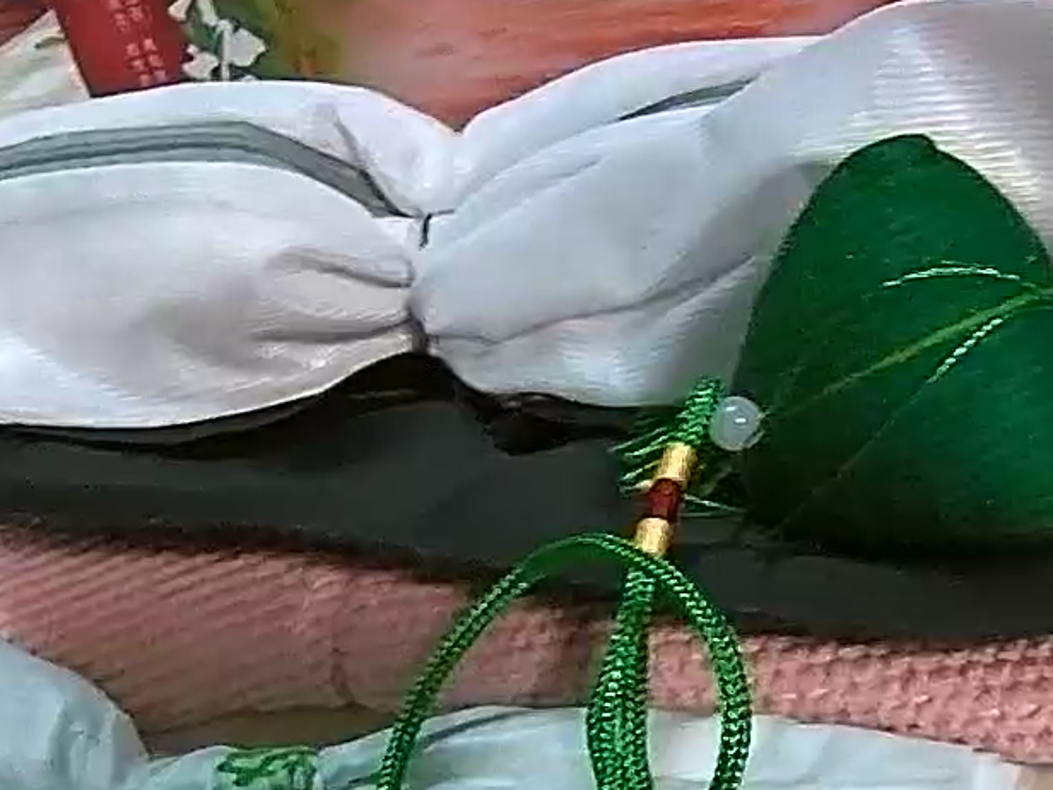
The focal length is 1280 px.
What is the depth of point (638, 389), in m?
0.232
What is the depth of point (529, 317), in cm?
24.1
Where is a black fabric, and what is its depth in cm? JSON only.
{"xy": [421, 472], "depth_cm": 22.3}
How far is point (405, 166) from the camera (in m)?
0.263
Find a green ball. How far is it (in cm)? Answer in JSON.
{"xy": [915, 358], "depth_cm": 16.2}
